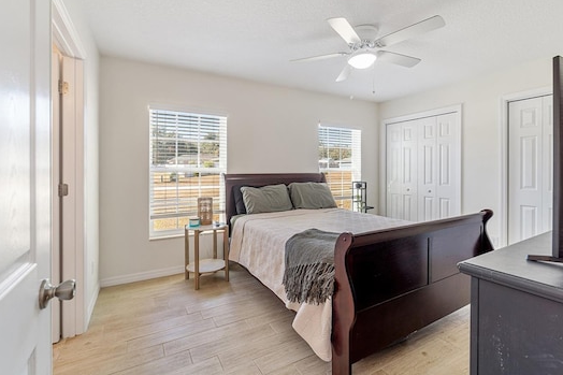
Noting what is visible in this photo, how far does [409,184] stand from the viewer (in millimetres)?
4633

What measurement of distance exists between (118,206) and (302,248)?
2237 millimetres

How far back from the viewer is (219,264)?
3.23 metres

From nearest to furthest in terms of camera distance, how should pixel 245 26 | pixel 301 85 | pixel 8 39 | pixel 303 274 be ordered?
pixel 8 39, pixel 303 274, pixel 245 26, pixel 301 85

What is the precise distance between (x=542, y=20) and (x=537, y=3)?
13.6 inches

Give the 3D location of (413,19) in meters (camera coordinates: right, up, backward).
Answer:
(1.10, 1.40, -2.22)

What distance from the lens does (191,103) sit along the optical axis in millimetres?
3453

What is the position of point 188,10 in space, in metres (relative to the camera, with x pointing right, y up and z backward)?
(-0.72, 1.39, -2.13)

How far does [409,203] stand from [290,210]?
2.28m

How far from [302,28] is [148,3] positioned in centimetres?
123

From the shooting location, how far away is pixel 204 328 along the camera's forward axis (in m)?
2.29

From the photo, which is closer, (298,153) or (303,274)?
(303,274)

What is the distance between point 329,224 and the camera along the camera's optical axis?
9.42 feet

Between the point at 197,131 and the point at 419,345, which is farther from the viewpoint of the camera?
the point at 197,131

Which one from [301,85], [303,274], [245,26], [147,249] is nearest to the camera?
[303,274]

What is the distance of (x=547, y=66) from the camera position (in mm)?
2928

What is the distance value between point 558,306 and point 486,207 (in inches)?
140

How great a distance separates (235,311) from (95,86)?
2516 millimetres

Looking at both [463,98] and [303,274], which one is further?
[463,98]

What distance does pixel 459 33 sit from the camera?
2441 millimetres

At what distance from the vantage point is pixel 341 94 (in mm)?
4448

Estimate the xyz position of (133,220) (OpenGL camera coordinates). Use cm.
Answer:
(-167, -37, -322)

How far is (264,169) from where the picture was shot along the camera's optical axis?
3973 mm
